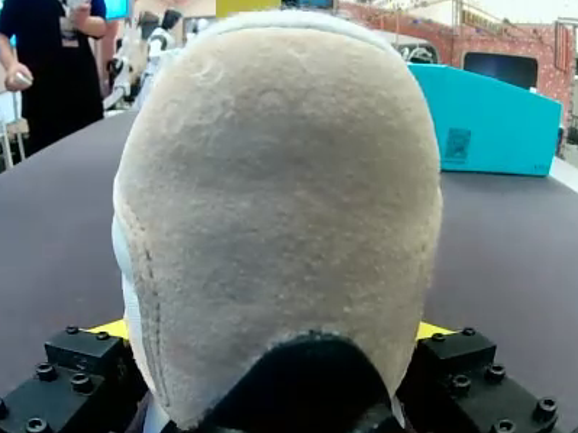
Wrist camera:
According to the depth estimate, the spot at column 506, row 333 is 129 mm from the camera.
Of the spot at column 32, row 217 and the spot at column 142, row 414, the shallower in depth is the spot at column 142, row 414.
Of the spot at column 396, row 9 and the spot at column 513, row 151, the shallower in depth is the spot at column 513, row 151.
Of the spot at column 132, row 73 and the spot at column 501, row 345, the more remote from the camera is the spot at column 132, row 73.
